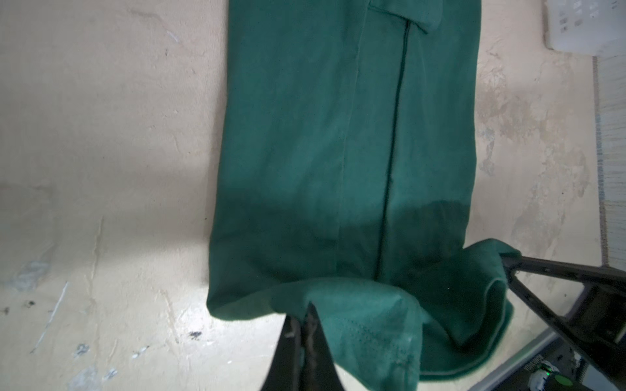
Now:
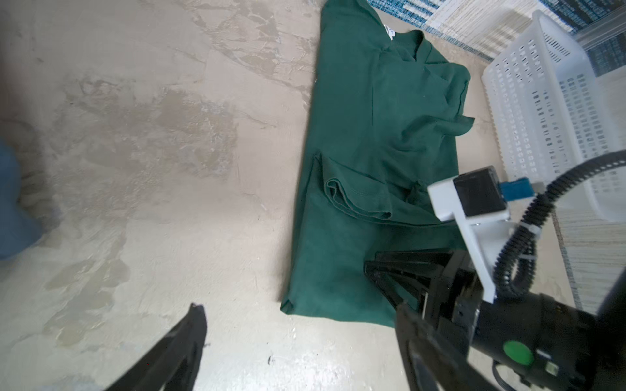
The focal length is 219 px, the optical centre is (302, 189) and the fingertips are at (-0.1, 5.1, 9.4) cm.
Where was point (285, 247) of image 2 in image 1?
[217, 97]
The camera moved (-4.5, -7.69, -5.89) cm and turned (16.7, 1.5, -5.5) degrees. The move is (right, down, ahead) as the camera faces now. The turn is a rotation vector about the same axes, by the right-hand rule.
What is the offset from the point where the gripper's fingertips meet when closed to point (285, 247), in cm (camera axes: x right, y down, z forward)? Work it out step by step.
Same point in image 1: (217, 97)
Lens distortion: small, but non-square pixels can throw off triangulation
Depth by eye ≈ 23.1 cm
Right of the camera ≈ -1.7 cm
Down from the camera ≈ 5.7 cm
Offset = (right, down, depth) − fingertips = (-1.7, 5.7, 23.1) − (-0.1, 5.1, 9.4) = (-1.6, 0.6, 13.7) cm
Would the fingertips close on that exact spot? no
